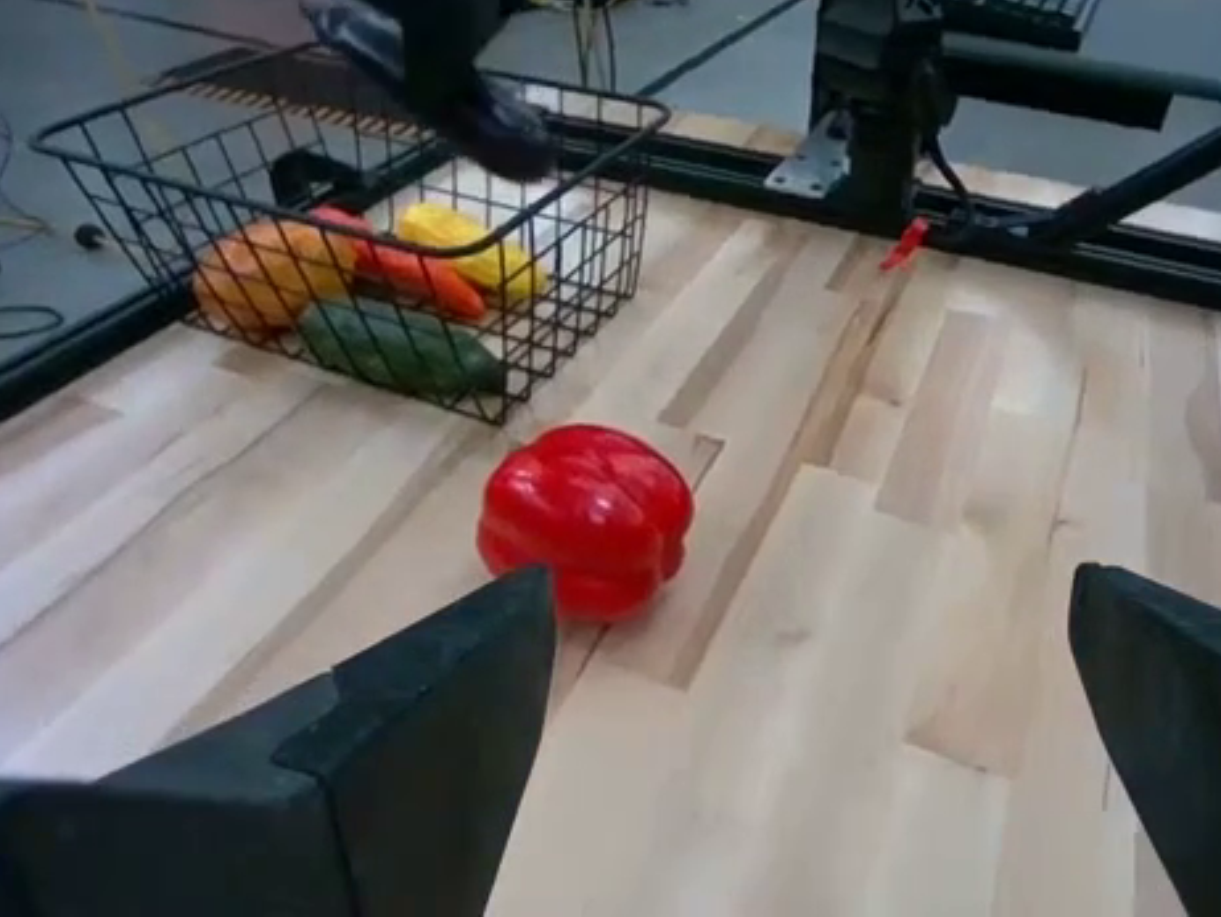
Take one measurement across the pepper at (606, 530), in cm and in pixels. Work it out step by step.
Physical size ~ 8.5 cm
Edge pixels: (501, 465), (676, 574)
Size in pixels = sqrt((676 - 501)**2 + (574 - 465)**2) = 206 px
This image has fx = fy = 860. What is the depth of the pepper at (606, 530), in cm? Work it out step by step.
Depth = focal length * physical size / size in pixels = 860 * 8.5 / 206 = 35.5 cm
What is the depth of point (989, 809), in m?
0.319
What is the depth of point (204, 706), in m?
0.334
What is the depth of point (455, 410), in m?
0.482
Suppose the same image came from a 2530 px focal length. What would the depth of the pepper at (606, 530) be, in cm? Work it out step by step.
Depth = focal length * physical size / size in pixels = 2530 * 8.5 / 206 = 104.4 cm
